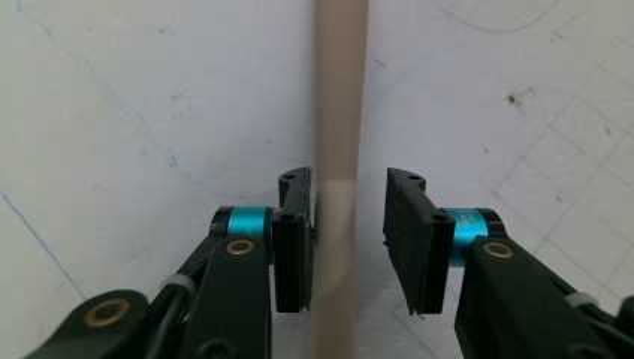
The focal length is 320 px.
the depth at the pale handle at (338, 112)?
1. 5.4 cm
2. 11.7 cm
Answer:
2. 11.7 cm
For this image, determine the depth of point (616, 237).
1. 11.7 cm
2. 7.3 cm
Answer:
1. 11.7 cm
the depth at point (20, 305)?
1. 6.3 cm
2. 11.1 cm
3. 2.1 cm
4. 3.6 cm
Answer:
2. 11.1 cm
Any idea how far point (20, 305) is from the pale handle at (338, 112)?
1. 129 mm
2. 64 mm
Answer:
1. 129 mm
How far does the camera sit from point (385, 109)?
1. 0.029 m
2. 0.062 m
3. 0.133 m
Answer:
3. 0.133 m
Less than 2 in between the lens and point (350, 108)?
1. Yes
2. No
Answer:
2. No
